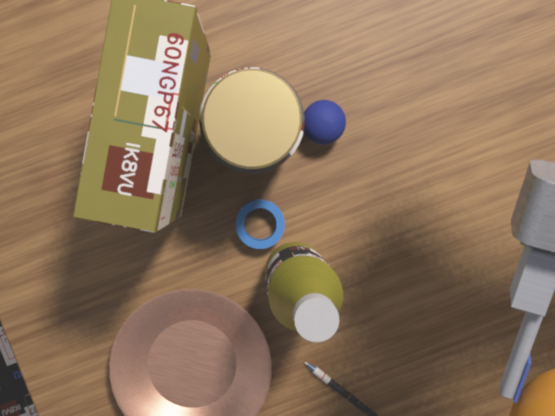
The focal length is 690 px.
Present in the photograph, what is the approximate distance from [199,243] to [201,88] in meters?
0.154

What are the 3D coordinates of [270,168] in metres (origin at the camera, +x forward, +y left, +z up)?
(0.565, 0.006, 0.032)

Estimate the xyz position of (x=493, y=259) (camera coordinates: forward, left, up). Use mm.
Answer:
(703, -217, -52)

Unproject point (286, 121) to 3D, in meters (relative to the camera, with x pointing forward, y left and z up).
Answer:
(0.545, -0.007, 0.068)

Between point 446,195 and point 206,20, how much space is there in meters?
0.294

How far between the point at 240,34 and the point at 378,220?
0.754ft

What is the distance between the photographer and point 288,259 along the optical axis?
57.4cm

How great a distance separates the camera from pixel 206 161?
68.7 cm

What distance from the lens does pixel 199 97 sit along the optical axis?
25.48 inches

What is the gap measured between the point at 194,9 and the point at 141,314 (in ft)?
1.030

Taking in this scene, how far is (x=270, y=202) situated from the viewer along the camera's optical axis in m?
0.673

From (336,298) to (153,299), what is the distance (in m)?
0.214

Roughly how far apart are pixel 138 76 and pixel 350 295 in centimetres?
32.7

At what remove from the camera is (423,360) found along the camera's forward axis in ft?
2.313

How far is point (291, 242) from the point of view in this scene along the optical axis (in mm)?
692

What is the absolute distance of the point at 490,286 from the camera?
0.704 meters

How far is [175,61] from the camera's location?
48.8 centimetres

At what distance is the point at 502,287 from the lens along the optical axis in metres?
0.705
